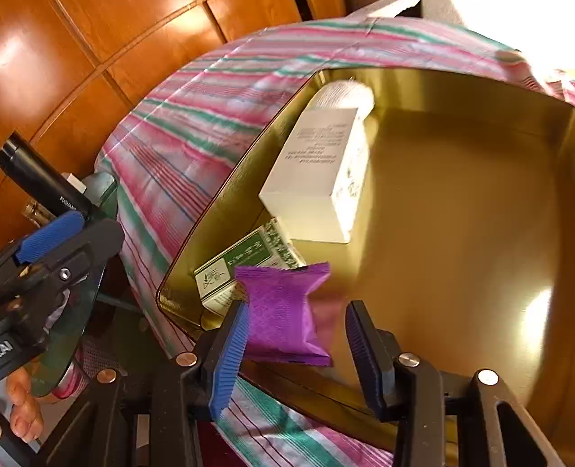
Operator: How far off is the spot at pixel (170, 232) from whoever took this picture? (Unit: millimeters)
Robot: Roughly 271 mm.
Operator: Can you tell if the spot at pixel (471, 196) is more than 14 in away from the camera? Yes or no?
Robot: No.
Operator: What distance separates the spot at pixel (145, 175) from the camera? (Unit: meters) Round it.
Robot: Roughly 0.37 m.
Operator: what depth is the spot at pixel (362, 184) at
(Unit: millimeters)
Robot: Roughly 211 mm.
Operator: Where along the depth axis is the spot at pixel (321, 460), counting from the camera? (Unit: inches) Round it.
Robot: Roughly 5 in.
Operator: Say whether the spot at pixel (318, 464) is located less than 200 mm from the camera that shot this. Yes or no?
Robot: Yes.
